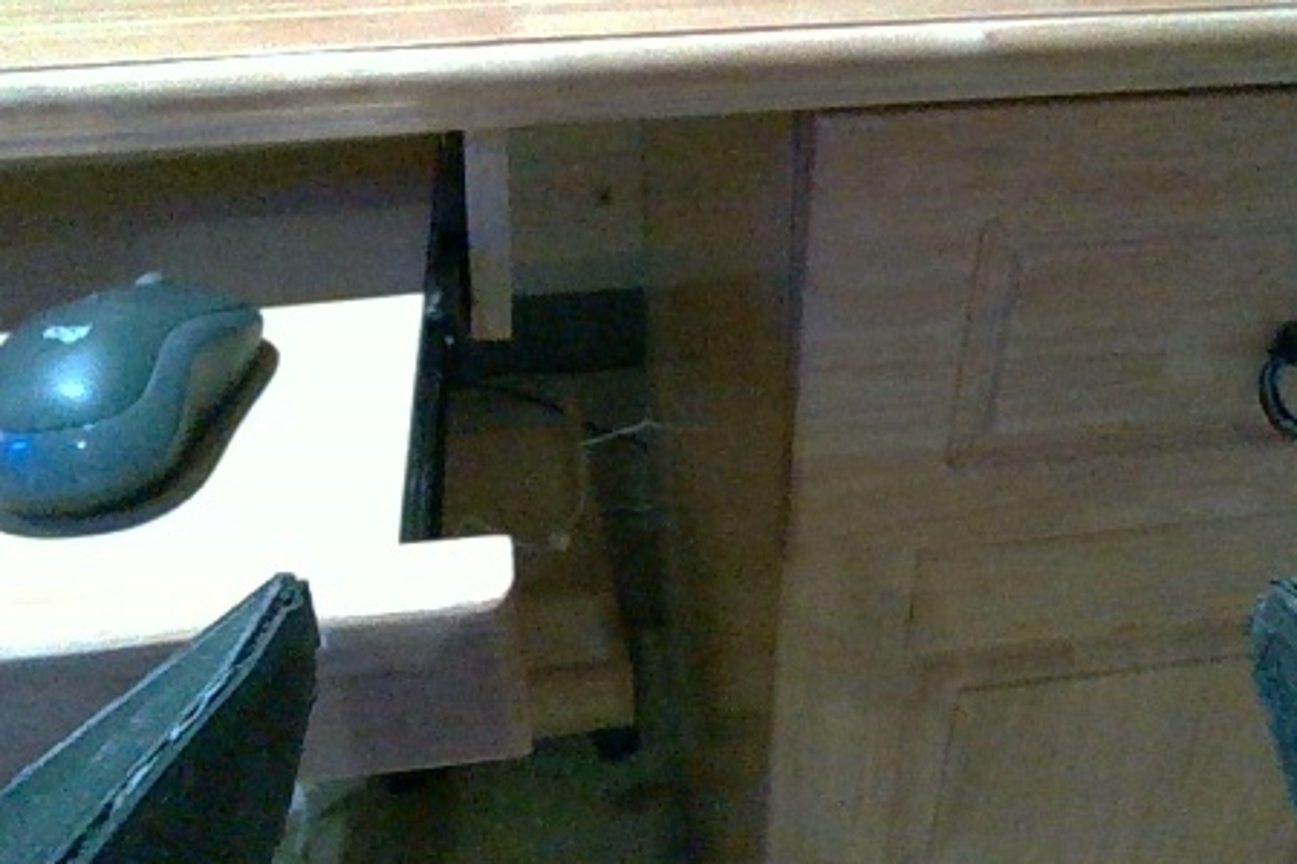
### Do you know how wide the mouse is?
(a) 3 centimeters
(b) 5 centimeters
b

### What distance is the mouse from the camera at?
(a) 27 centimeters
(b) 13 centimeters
a

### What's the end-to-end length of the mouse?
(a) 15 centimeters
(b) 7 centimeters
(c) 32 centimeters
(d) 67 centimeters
b

